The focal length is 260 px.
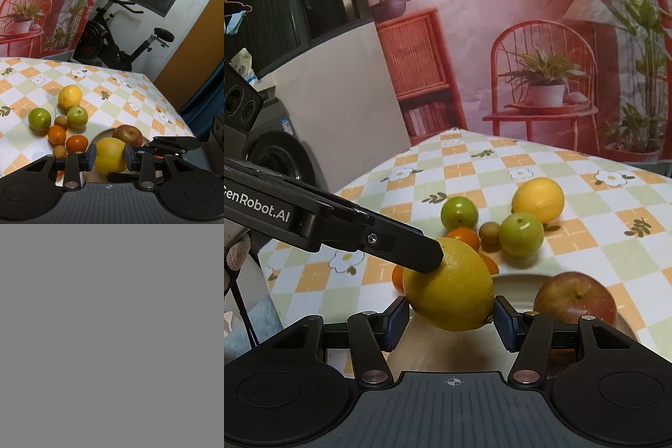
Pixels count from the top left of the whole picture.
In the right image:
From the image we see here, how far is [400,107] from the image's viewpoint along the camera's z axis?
0.830m

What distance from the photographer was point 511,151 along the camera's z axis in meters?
0.495

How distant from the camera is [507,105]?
0.831 metres

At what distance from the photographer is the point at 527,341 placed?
7.3 centimetres

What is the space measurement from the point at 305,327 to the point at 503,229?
0.215m

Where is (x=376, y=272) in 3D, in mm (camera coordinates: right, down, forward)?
(-85, 57, 296)

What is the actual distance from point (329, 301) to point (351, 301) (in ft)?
0.098

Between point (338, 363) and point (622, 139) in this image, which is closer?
point (338, 363)

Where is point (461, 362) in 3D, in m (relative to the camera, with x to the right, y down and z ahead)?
(0.011, 0.109, 0.184)

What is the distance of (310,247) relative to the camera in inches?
3.45

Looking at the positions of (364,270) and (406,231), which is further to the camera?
(364,270)

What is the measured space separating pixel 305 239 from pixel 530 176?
374 mm

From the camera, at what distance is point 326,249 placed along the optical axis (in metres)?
0.360

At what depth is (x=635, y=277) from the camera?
0.204 meters

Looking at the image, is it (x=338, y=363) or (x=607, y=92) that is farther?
(x=607, y=92)

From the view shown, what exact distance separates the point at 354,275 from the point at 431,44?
765 millimetres

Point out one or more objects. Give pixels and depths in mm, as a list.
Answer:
- washing machine (280,155): 1020 mm
- yellow lemon (451,289): 127 mm
- pale plate (518,281): 213 mm
- printed backdrop (549,69): 731 mm
- red apple (577,298): 146 mm

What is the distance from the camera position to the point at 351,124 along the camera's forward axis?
1148 millimetres
